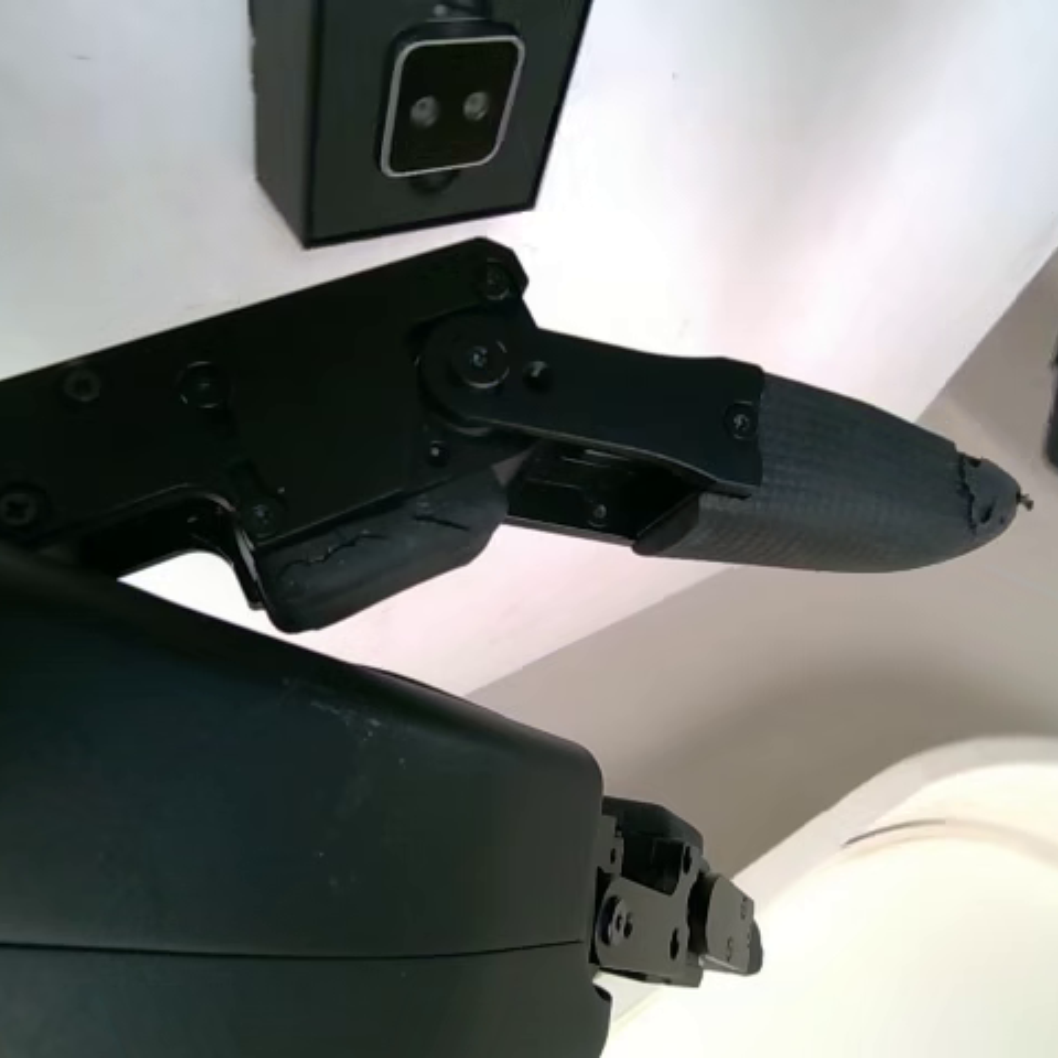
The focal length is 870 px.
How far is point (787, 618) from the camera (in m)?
1.224
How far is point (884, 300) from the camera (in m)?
0.614
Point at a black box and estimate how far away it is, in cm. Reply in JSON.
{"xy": [406, 111], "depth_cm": 24.1}
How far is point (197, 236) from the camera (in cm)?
28.1
